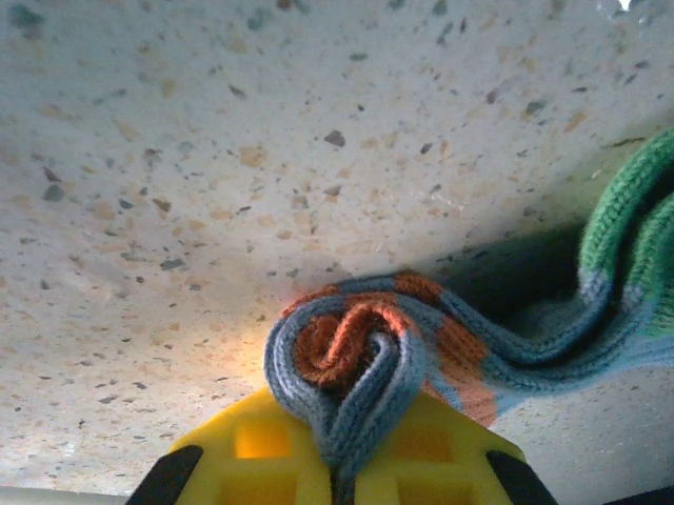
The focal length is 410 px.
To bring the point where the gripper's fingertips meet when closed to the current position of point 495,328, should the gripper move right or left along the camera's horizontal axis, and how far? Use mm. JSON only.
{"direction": "right", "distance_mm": 31}

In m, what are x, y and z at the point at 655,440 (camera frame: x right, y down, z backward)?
(0.210, 0.125, -0.268)

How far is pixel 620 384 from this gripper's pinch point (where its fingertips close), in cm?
13.7

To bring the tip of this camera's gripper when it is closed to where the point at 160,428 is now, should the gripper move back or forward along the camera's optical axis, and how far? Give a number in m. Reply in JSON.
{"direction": "forward", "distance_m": 0.025}

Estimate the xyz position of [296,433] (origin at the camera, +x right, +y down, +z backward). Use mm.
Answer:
(-7, 30, -68)

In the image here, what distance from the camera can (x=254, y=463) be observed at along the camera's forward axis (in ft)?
0.191

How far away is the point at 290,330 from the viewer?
78 millimetres

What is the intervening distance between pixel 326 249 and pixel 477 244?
0.098 feet

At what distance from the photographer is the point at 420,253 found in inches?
3.08

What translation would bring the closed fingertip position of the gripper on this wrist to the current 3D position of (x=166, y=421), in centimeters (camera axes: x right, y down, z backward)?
(-4.9, 1.4, -2.2)

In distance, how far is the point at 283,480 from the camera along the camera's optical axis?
0.057 meters

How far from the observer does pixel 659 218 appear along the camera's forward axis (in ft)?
0.233

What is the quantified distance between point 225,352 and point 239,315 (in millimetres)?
16

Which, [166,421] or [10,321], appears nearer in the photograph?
[10,321]

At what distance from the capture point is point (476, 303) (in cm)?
9.6

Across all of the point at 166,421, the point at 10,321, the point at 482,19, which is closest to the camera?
the point at 482,19

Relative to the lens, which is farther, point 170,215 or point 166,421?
point 166,421

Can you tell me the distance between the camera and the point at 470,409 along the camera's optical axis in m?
0.104

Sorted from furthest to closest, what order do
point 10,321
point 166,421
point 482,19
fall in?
1. point 166,421
2. point 10,321
3. point 482,19

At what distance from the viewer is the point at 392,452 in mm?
64

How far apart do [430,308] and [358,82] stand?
0.047 meters

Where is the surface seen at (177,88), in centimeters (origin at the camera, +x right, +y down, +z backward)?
(-1.9, -1.9, -4.8)

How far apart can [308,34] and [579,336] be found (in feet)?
0.251

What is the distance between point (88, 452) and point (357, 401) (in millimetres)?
102

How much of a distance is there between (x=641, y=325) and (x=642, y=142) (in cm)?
3.6

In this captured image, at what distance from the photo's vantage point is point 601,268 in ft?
0.255
